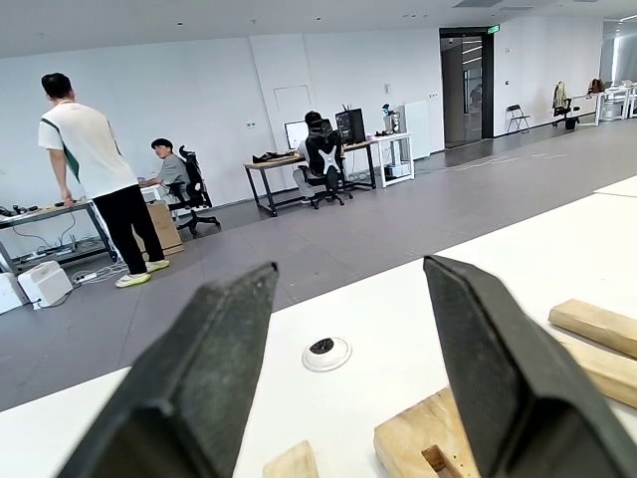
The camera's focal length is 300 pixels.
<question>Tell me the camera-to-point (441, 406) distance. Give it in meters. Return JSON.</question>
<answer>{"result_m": 0.220}</answer>
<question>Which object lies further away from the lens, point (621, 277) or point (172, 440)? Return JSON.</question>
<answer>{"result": "point (621, 277)"}</answer>
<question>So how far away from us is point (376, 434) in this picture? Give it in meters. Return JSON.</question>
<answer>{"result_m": 0.214}</answer>
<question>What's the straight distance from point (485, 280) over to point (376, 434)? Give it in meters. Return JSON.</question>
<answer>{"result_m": 0.188}</answer>
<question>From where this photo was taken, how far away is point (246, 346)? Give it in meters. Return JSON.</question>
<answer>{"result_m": 0.074}</answer>
